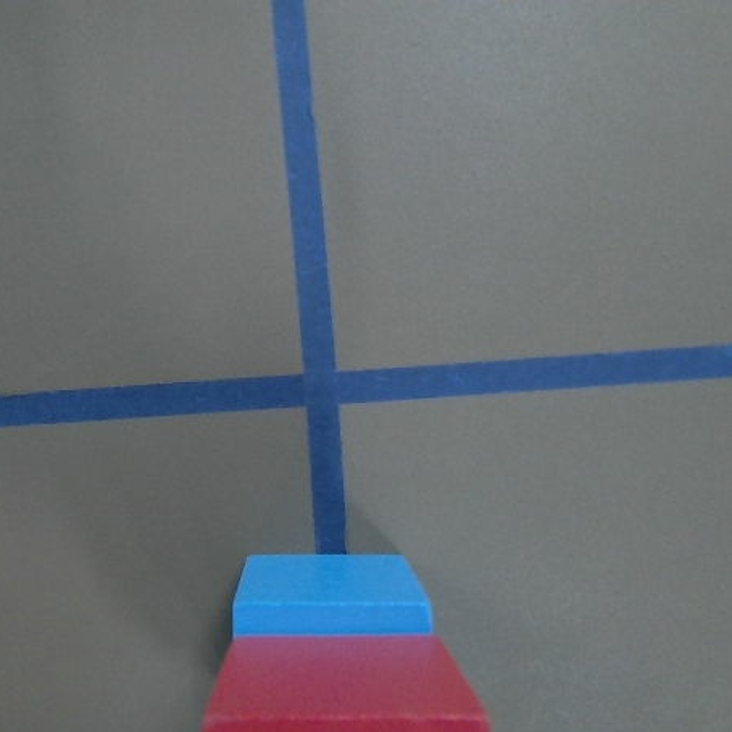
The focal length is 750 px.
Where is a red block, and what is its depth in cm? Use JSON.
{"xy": [300, 705], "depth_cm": 13.9}
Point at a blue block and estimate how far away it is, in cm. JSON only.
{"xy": [300, 592], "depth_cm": 18.7}
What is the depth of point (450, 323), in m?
0.227
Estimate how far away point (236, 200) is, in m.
0.227
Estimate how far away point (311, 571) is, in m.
0.207
